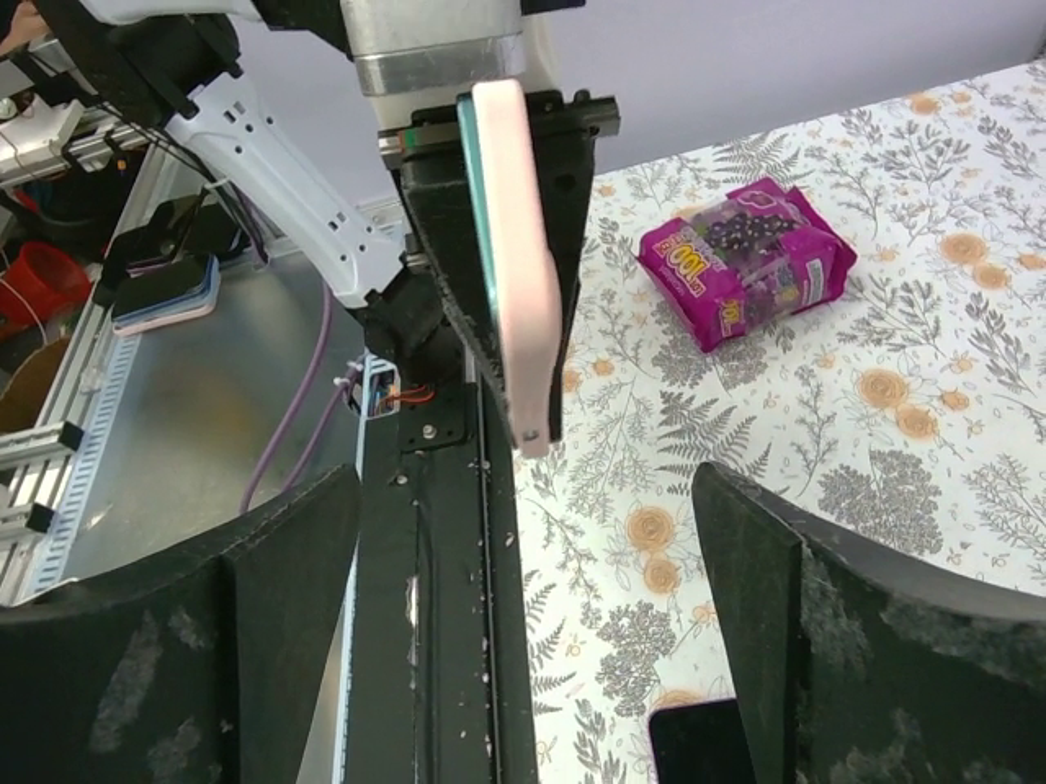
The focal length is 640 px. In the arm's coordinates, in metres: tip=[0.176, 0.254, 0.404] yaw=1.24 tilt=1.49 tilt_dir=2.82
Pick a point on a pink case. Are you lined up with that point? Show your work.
Pink case: pixel (525, 268)
Spot straight below the gripper: (645, 730)
Offset right in the picture ≈ 0.009 m (as if seen from straight overhead; perspective puts the point's pixel left of the landing spot)
Offset up in the picture ≈ 0.034 m
Picture right, in the arm's axes = (cos(yaw), sin(yaw)) = (cos(1.24), sin(1.24)) = (0.325, 0.946)
Picture up, in the arm's axes = (-sin(yaw), cos(yaw)) = (-0.946, 0.325)
Move = offset right · picture right + offset up · picture up = 0.009 · (0.325, 0.946) + 0.034 · (-0.946, 0.325) = (-0.029, 0.020) m
Goal = tip + move = (0.176, 0.254) + (-0.029, 0.020) = (0.147, 0.274) m
Length of the move = √((-0.029)² + 0.020²) = 0.035 m
Lined up (within 0.02 m)? 0.035 ≥ 0.02, so no
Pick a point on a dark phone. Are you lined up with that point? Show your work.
Dark phone: pixel (698, 742)
Spot straight below the gripper: (645, 730)
Offset right in the picture ≈ 0.036 m
Offset up in the picture ≈ -0.009 m
Picture right, in the arm's axes = (cos(yaw), sin(yaw)) = (cos(1.24), sin(1.24)) = (0.325, 0.946)
Picture up, in the arm's axes = (-sin(yaw), cos(yaw)) = (-0.946, 0.325)
Move = offset right · picture right + offset up · picture up = 0.036 · (0.325, 0.946) + (-0.009) · (-0.946, 0.325) = (0.020, 0.031) m
Goal = tip + move = (0.176, 0.254) + (0.020, 0.031) = (0.196, 0.285) m
Length of the move = √(0.020² + 0.031²) = 0.037 m
Lined up (within 0.02 m)? 0.037 ≥ 0.02, so no
